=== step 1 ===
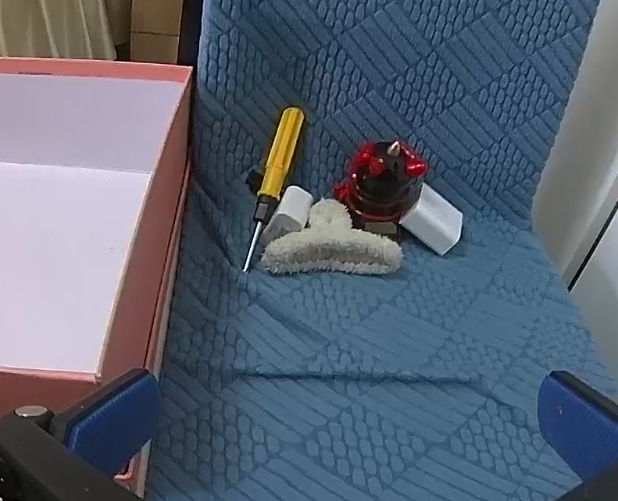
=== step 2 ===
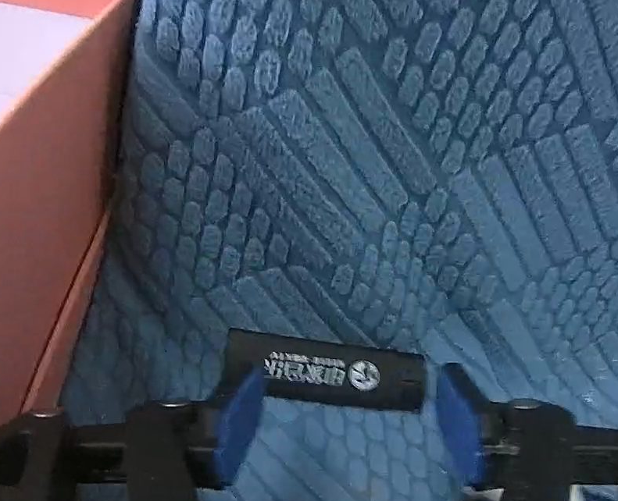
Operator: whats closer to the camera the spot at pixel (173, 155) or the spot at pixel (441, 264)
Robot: It's the spot at pixel (173, 155).
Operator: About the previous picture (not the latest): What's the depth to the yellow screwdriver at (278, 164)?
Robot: 52.3 centimeters or so.
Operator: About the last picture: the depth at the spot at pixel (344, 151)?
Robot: Looks like 22.4 centimeters.
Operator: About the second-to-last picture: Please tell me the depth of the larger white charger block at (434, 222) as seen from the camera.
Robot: The larger white charger block at (434, 222) sits about 54.1 centimeters away.
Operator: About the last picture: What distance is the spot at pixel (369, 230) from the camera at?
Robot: Its depth is about 24.2 centimeters.
